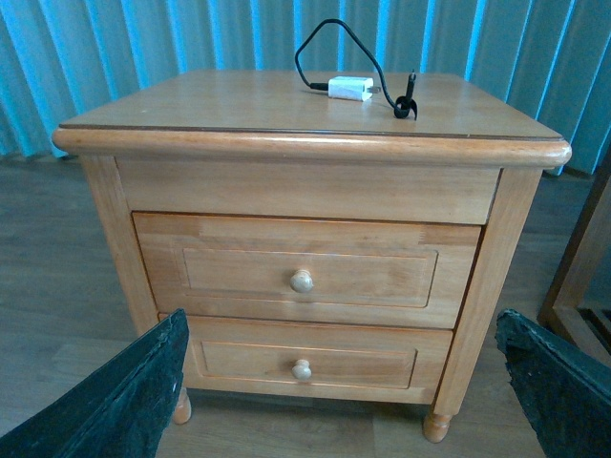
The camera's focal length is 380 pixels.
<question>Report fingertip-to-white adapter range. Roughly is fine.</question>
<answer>From the end effector fingertips to the white adapter it is 16 inches.</answer>
